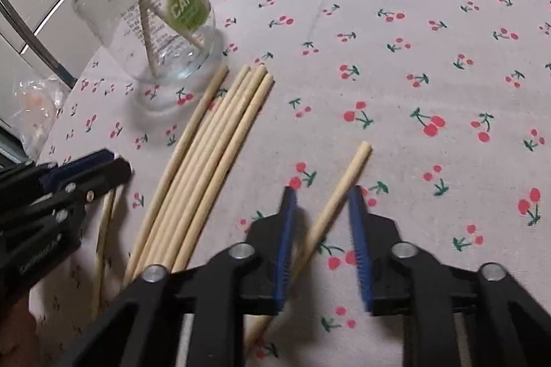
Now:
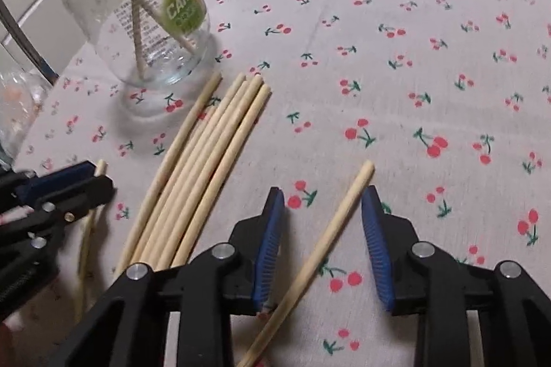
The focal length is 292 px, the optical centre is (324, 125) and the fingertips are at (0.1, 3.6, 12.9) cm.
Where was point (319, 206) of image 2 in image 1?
[317, 186]
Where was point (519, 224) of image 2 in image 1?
[520, 203]
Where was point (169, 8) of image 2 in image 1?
[173, 8]
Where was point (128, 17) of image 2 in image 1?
[135, 19]
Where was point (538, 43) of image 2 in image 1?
[540, 20]
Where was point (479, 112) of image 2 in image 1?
[478, 90]
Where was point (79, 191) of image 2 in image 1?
[99, 173]
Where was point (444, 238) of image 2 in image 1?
[440, 217]
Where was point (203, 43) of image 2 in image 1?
[210, 38]
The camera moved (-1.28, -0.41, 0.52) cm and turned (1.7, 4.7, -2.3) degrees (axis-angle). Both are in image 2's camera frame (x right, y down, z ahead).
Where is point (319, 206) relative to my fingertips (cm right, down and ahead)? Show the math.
Same point in image 1: (317, 186)
Lens distortion: small
With the camera's turn undone = (317, 186) rotated by (-1.7, -4.7, 2.3) degrees = (290, 195)
Disparity in x = 290 − 319 = -29 px
Pixels from centre = 290 − 324 = -34 px
Depth = (focal length × move right − pixels from centre × move ahead) ÷ disparity = (292 × (-1.28) − (-34) × 0.52) ÷ (-29) = (-373.76 − (-17.68)) ÷ (-29) = -356.08 ÷ (-29) = 12.3 cm
Right of the camera = (x − centre x) × depth ÷ focal length = (319 − 324) × 12.3 ÷ 292 = -0.2 cm
Down from the camera = (y − centre y) × depth ÷ focal length = (206 − 125) × 12.3 ÷ 292 = 3.4 cm
Offset = (right, down, depth) − fingertips = (-0.2, 3.4, 12.3) − (0.1, 3.6, 12.9) = (-0.3, -0.2, -0.6) cm
Would closing now pinch that exact spot? yes
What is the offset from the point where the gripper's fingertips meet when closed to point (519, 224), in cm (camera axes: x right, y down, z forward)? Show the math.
Same point in image 1: (520, 203)
Lens distortion: too large to triangulate
Depth by eye ≈ 11.0 cm
Right of the camera ≈ 9.3 cm
Down from the camera ≈ 4.7 cm
Offset = (right, down, depth) − fingertips = (9.3, 4.7, 11.0) − (0.1, 3.6, 12.9) = (9.2, 1.1, -1.9) cm
Would closing now pinch that exact spot? no
